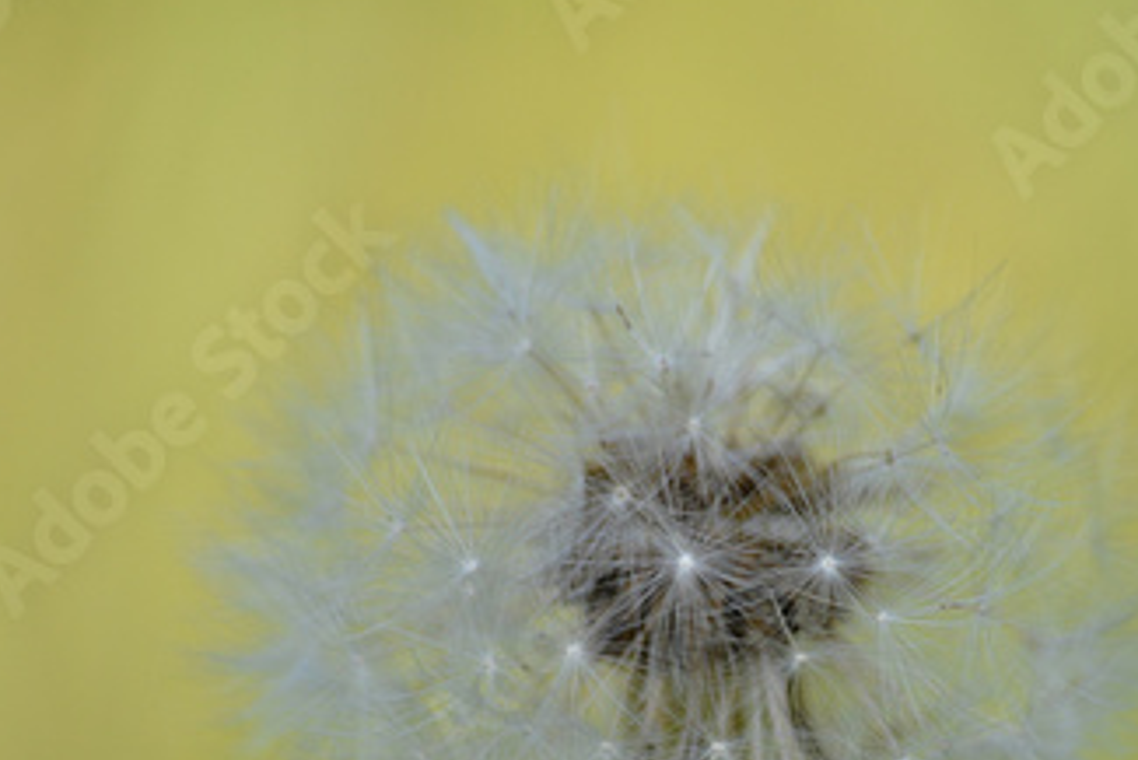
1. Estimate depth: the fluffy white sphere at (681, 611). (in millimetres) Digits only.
107
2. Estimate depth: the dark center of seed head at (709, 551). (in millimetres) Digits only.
107
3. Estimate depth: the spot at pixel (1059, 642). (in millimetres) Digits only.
116
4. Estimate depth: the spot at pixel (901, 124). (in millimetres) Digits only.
150
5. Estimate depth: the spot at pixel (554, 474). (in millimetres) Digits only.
113
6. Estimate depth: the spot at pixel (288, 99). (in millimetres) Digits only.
152
